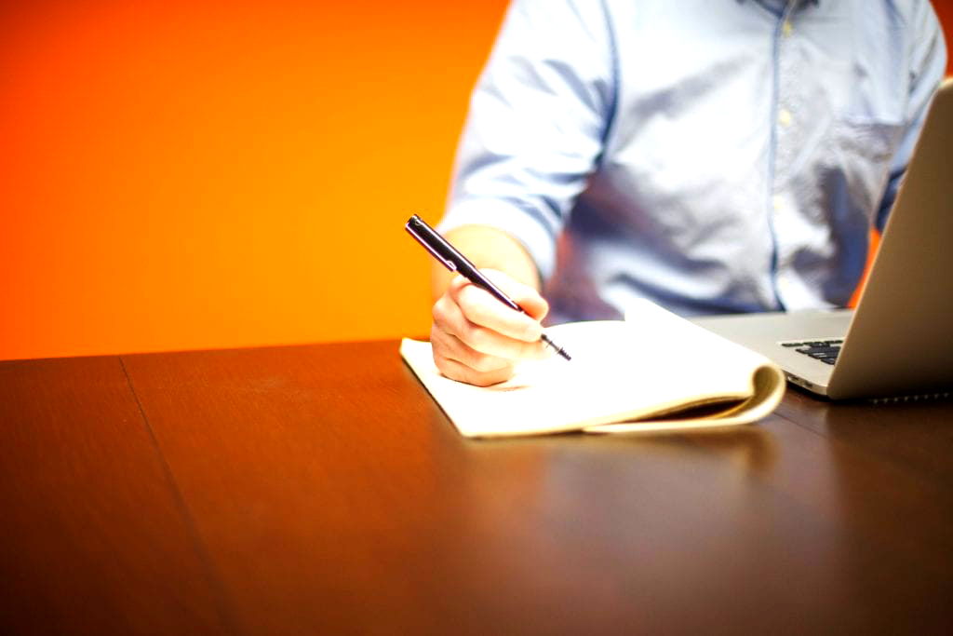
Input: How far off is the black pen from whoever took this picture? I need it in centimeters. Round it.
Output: Somewhere near 100 cm.
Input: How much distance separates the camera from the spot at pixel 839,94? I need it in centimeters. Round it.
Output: Roughly 143 cm.
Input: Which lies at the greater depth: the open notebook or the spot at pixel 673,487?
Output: The open notebook is further.
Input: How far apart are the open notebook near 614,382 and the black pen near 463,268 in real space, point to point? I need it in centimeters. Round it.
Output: Roughly 13 cm in a straight line.
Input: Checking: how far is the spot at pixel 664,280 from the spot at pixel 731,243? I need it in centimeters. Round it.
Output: approx 8 cm
